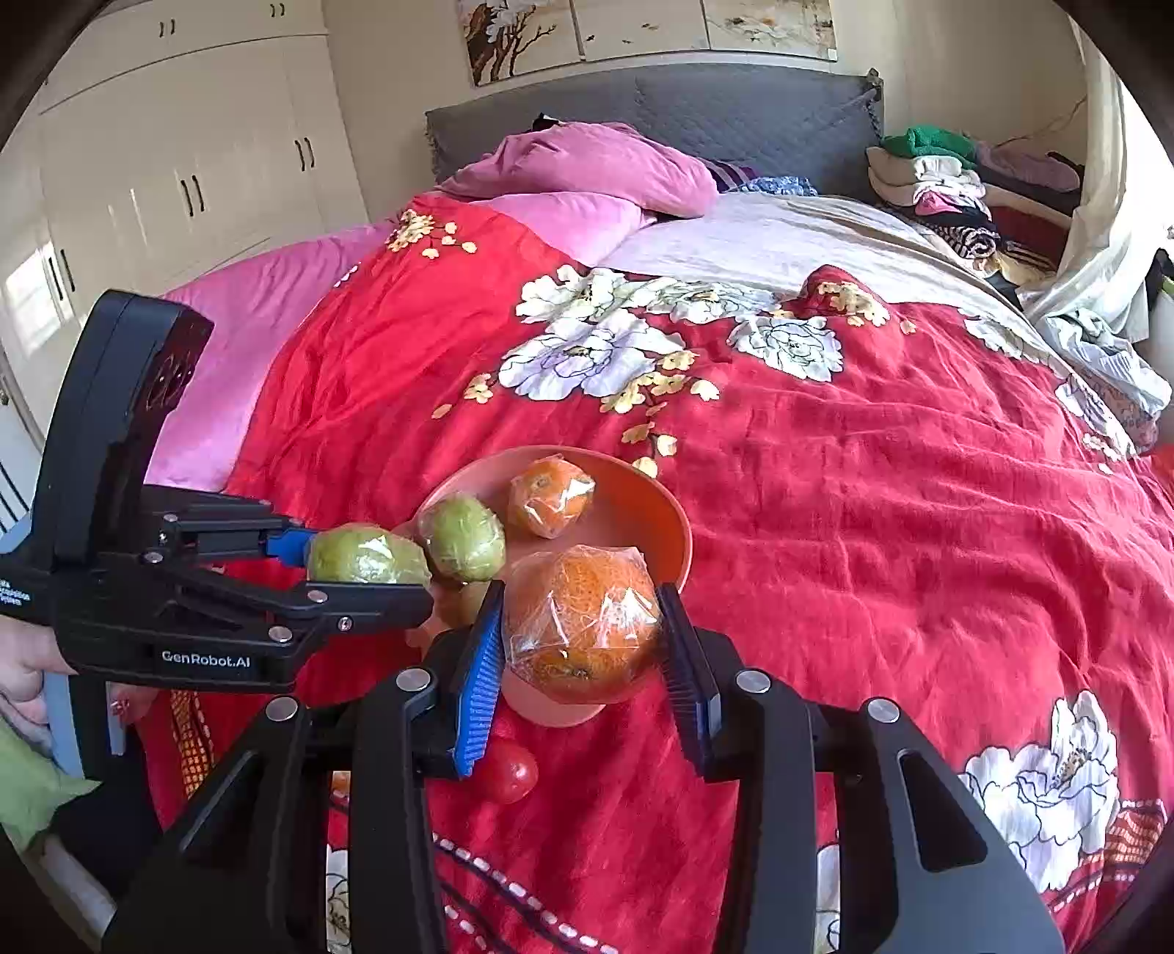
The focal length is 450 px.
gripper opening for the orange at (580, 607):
3 cm
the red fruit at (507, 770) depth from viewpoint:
14 cm
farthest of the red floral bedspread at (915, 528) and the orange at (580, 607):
the red floral bedspread
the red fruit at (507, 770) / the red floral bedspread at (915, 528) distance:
22 cm
